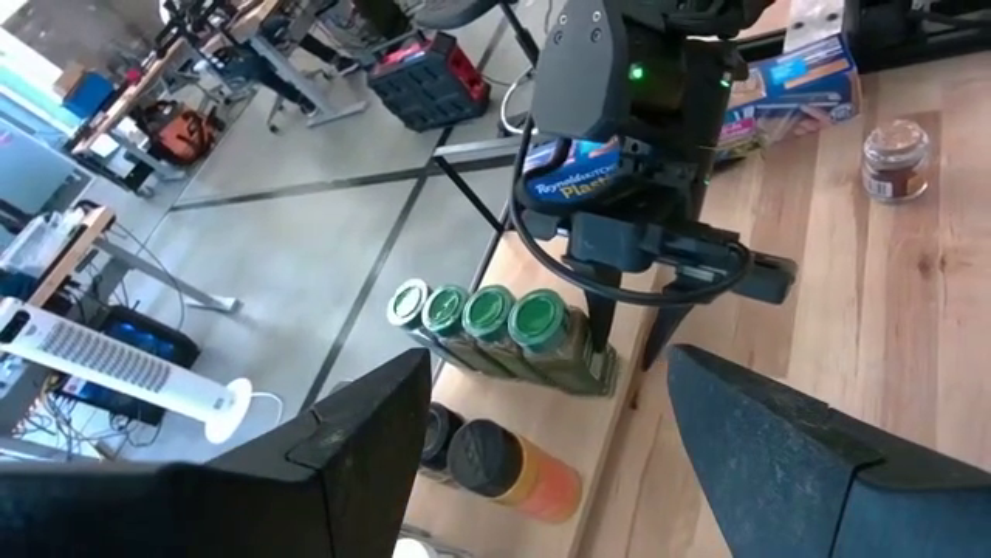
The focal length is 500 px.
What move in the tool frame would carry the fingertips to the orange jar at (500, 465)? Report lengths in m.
Left 0.010 metres, then down 0.151 metres, then forward 0.150 metres
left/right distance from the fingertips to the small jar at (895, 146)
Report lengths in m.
Right 0.286 metres
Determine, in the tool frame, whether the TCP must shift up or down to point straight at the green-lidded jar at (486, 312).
Down
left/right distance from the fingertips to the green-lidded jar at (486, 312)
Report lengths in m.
Left 0.020 metres
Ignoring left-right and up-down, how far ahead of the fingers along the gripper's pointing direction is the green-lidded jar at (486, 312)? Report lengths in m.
0.251 metres
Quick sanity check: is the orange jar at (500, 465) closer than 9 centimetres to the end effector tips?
No
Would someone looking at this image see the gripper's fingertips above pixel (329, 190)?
No
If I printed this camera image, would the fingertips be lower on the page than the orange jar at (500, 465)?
No
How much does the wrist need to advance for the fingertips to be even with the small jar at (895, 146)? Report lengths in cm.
28.8 centimetres
